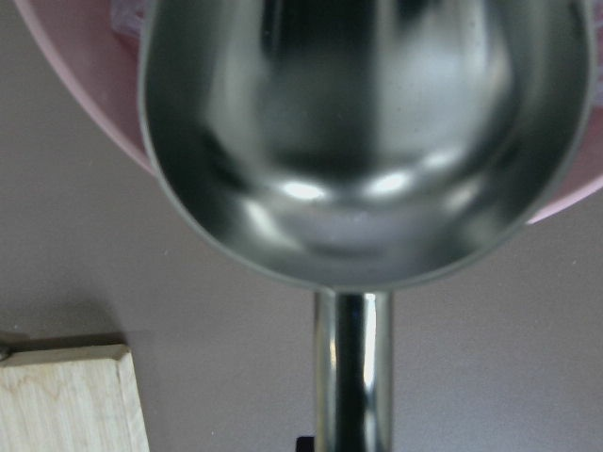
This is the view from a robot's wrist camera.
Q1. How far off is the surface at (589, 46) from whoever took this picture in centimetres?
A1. About 10.7 centimeters.

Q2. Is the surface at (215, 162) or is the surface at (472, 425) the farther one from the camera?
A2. That would be the surface at (472, 425).

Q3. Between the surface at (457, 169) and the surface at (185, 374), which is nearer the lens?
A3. It looks like the surface at (457, 169) is nearer.

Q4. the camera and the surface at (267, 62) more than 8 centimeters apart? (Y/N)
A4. Y

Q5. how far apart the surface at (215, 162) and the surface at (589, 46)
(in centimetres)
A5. It comes to 10.0 centimeters.

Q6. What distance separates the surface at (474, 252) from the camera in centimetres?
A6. It's 11.3 centimeters away.

